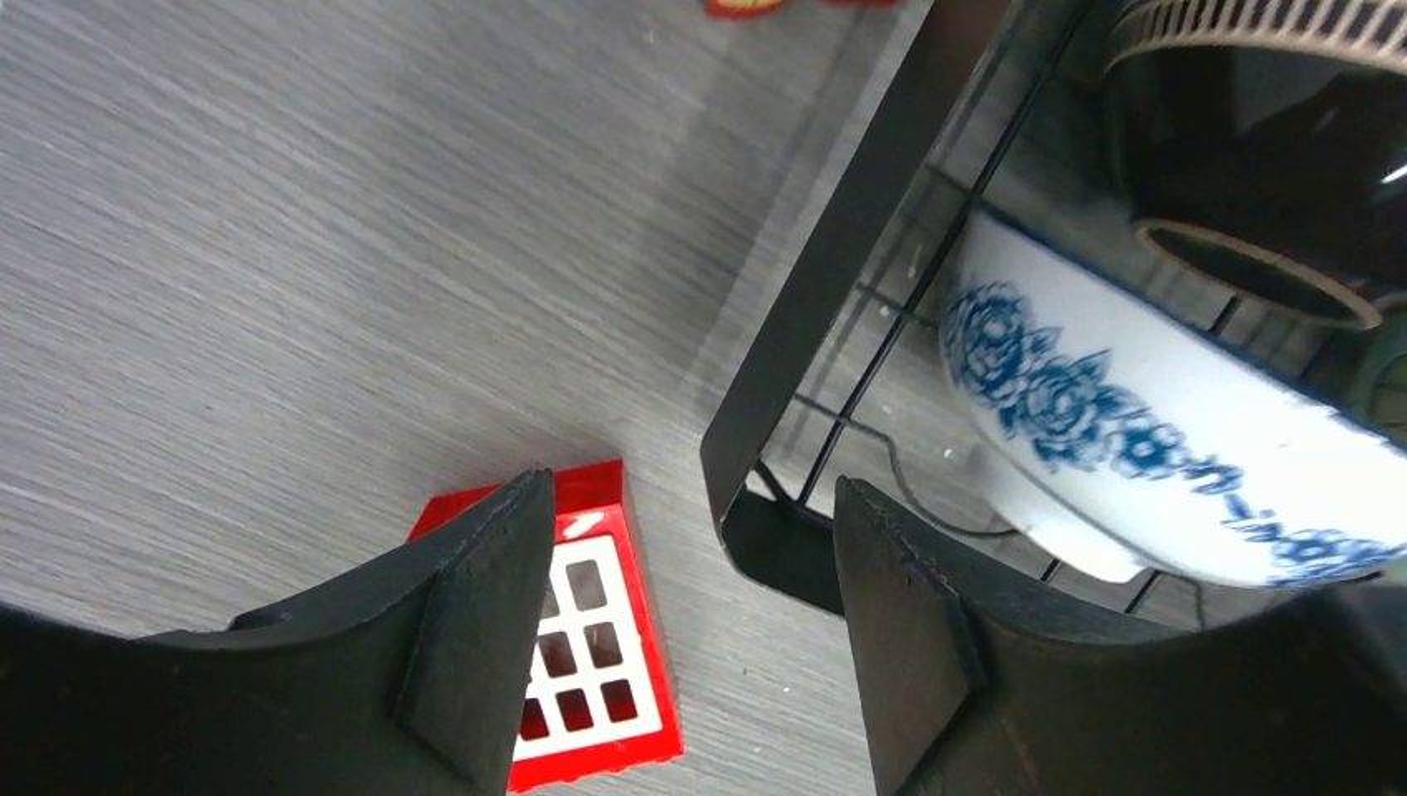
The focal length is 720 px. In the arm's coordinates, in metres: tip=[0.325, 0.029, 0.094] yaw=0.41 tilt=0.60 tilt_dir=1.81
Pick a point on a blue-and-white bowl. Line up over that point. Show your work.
Blue-and-white bowl: at (1160, 460)
Spot straight below the gripper: (665, 389)
Offset right in the image ≈ 0.081 m
Offset up in the image ≈ 0.014 m (as if seen from straight overhead; perspective puts the point's pixel below the landing spot)
Image right, in the arm's axes = (cos(yaw), sin(yaw)) = (cos(0.41), sin(0.41)) = (0.917, 0.399)
Image up, in the arm's axes = (-sin(yaw), cos(yaw)) = (-0.399, 0.917)
Move = offset right * image right + offset up * image up = 0.081 * (0.917, 0.399) + 0.014 * (-0.399, 0.917) = (0.069, 0.045) m
Target = tip + move = (0.325, 0.029) + (0.069, 0.045) = (0.394, 0.074) m
Distance to move = sqrt(0.069^2 + 0.045^2) = 0.082 m
Lined up already (within 0.02 m)? 0.082 >= 0.02, so no
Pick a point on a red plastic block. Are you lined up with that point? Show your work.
Red plastic block: at (598, 725)
Spot straight below the gripper: (665, 389)
Offset right in the image ≈ -0.025 m
Offset up in the image ≈ -0.103 m
Image right, in the arm's axes = (cos(yaw), sin(yaw)) = (cos(0.41), sin(0.41)) = (0.917, 0.399)
Image up, in the arm's axes = (-sin(yaw), cos(yaw)) = (-0.399, 0.917)
Move = offset right * image right + offset up * image up = -0.025 * (0.917, 0.399) + (-0.103) * (-0.399, 0.917) = (0.018, -0.104) m
Target = tip + move = (0.325, 0.029) + (0.018, -0.104) = (0.343, -0.075) m
Distance to move = sqrt(0.018^2 + (-0.104)^2) = 0.106 m
Lined up (within 0.02 m)? 0.106 >= 0.02, so no
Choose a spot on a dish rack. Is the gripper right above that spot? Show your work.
Dish rack: at (837, 407)
Spot straight below the gripper: (665, 389)
Offset right in the image ≈ 0.056 m
Offset up in the image ≈ -0.008 m
Image right, in the arm's axes = (cos(yaw), sin(yaw)) = (cos(0.41), sin(0.41)) = (0.917, 0.399)
Image up, in the arm's axes = (-sin(yaw), cos(yaw)) = (-0.399, 0.917)
Move = offset right * image right + offset up * image up = 0.056 * (0.917, 0.399) + (-0.008) * (-0.399, 0.917) = (0.055, 0.015) m
Target = tip + move = (0.325, 0.029) + (0.055, 0.015) = (0.380, 0.044) m
Distance to move = sqrt(0.055^2 + 0.015^2) = 0.057 m
Lined up (within 0.02 m)? 0.057 >= 0.02, so no
